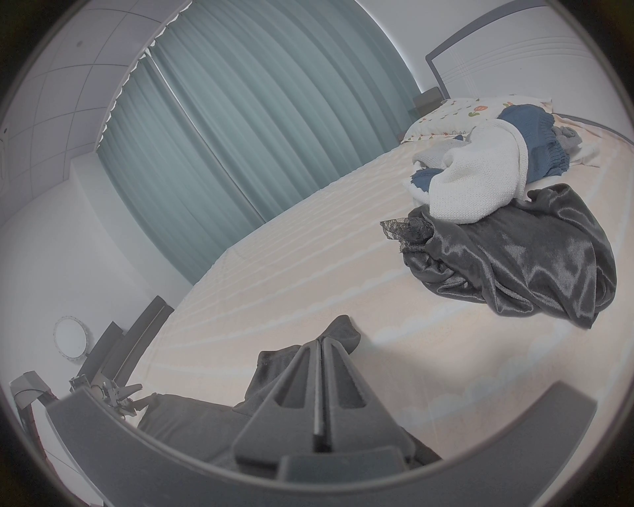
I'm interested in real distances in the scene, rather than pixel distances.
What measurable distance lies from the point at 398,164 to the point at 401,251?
0.527 meters

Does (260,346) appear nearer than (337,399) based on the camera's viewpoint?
No

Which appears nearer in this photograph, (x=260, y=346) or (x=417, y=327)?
(x=417, y=327)

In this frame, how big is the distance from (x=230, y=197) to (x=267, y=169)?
455 mm

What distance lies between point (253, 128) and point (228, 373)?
5.101 ft

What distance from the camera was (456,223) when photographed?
0.143 metres

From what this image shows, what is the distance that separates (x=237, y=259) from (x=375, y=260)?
76.2 centimetres

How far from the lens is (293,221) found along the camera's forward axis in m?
0.770

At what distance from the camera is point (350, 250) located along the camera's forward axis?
31.0 centimetres

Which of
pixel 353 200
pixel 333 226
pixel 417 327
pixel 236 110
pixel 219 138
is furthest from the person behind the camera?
pixel 219 138

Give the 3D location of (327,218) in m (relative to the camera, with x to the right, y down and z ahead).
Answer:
(0.032, -0.109, 0.526)

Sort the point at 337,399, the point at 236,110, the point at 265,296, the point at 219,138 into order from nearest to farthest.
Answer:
1. the point at 337,399
2. the point at 265,296
3. the point at 236,110
4. the point at 219,138

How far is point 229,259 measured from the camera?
956 mm

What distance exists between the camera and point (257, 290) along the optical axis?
0.405 m

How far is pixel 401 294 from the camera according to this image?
0.178 metres

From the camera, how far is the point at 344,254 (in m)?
0.310

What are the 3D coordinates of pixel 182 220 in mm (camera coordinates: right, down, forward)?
(-1530, -372, 1625)

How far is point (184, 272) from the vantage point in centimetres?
208.0

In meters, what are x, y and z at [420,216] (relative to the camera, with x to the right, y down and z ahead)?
(0.119, -0.043, 0.175)

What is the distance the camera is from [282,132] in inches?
45.60

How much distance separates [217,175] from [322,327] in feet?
5.510

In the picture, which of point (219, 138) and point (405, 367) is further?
point (219, 138)

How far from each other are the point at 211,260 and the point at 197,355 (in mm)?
1897
